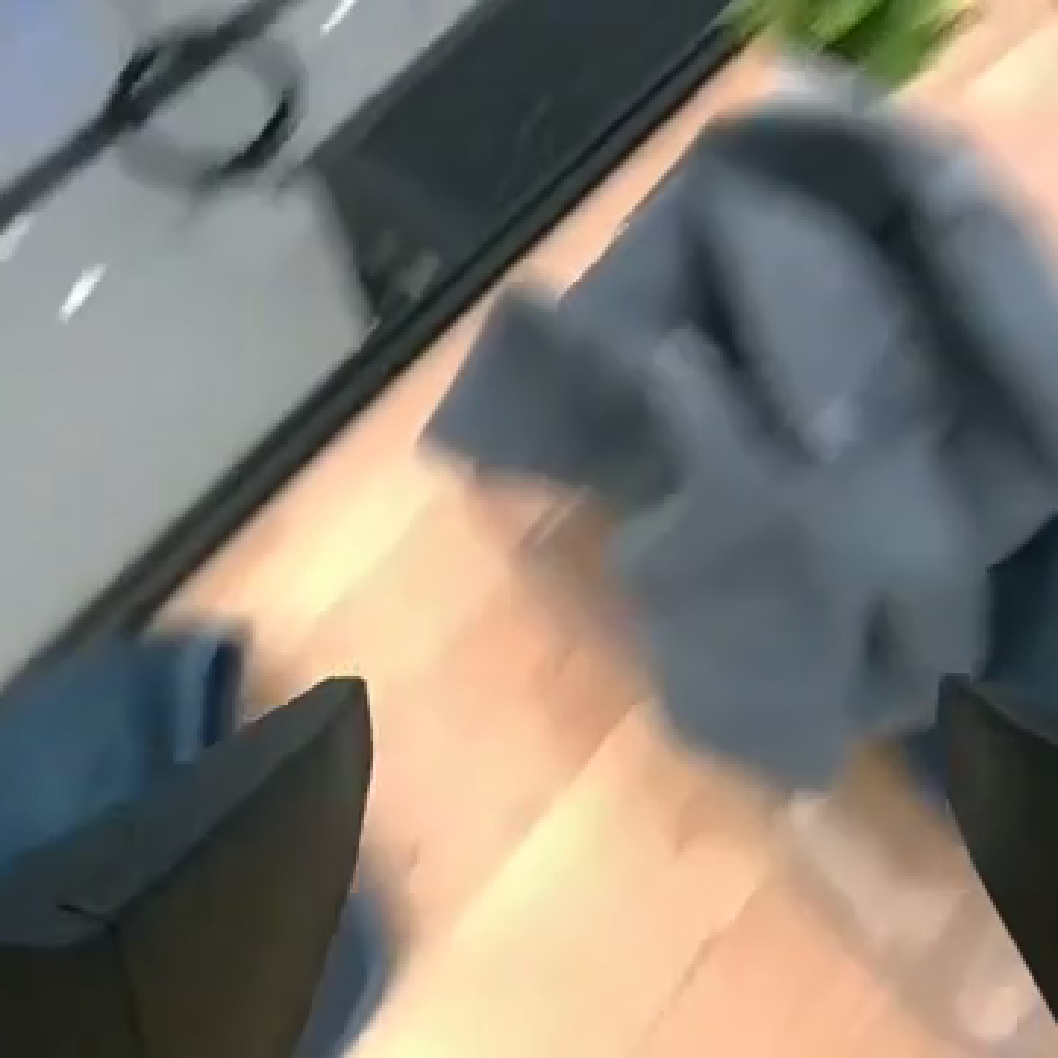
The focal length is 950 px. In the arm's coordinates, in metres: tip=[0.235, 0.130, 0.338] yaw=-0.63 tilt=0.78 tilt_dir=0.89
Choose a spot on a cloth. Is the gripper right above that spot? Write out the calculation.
Cloth: pixel (792, 383)
Spot straight below the gripper: (542, 902)
Error right in the image ≈ 0.071 m
Error up in the image ≈ 0.141 m
Image right, in the arm's axes = (cos(yaw), sin(yaw)) = (cos(-0.63), sin(-0.63)) = (0.808, -0.589)
Image up, in the arm's axes = (-sin(yaw), cos(yaw)) = (0.589, 0.808)
Move = error right * image right + error up * image up = 0.071 * (0.808, -0.589) + 0.141 * (0.589, 0.808) = (0.140, 0.072) m
Target = tip + move = (0.235, 0.130) + (0.140, 0.072) = (0.375, 0.202) m
Length of the move = sqrt(0.140^2 + 0.072^2) = 0.157 m
Lined up (within 0.02 m)? 0.157 >= 0.02, so no
